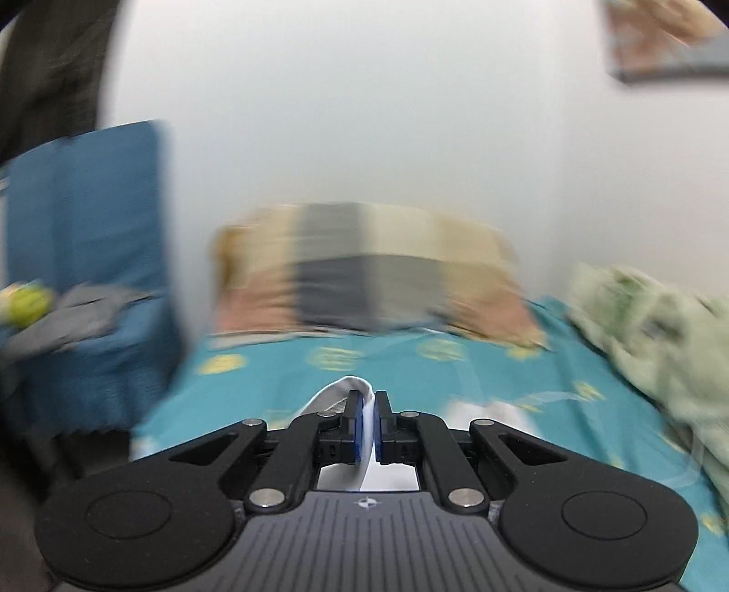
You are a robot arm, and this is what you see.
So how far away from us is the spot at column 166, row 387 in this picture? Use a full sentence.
Along the camera's viewing axis, the spot at column 166, row 387 is 663 mm out.

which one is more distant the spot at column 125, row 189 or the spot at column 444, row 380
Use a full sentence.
Between the spot at column 125, row 189 and the spot at column 444, row 380, the greater distance from the camera belongs to the spot at column 125, row 189.

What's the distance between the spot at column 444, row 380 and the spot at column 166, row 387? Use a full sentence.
The spot at column 166, row 387 lies at a distance from the spot at column 444, row 380 of about 598 mm.

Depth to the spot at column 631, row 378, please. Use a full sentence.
The depth at the spot at column 631, row 378 is 471 mm.

